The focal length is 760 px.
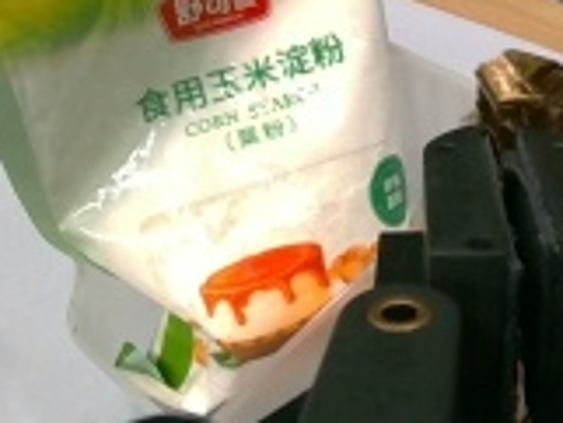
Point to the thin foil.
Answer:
(533,103)

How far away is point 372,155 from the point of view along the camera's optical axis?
0.266 meters

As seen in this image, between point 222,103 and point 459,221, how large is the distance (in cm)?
19.0

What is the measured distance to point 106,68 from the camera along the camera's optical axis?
0.814ft

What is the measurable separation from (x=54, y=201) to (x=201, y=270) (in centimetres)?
5.0

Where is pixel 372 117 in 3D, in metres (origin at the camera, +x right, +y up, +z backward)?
(0.032, 0.033, -0.266)

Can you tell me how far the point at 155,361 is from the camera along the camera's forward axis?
0.286m

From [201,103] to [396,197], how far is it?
75 millimetres

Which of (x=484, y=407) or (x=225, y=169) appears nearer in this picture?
(x=484, y=407)

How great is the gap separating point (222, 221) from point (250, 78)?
0.050 meters

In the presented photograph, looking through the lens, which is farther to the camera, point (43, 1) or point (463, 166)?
point (43, 1)

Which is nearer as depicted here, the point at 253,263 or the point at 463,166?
the point at 463,166

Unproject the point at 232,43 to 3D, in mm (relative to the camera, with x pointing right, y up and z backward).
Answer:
(-16, 58, -264)

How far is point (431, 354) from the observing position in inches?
2.54

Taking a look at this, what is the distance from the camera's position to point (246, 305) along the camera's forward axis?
9.91 inches

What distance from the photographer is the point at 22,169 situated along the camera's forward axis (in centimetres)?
24.6

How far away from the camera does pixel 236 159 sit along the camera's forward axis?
26.1 cm

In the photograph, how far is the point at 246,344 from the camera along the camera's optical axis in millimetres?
251
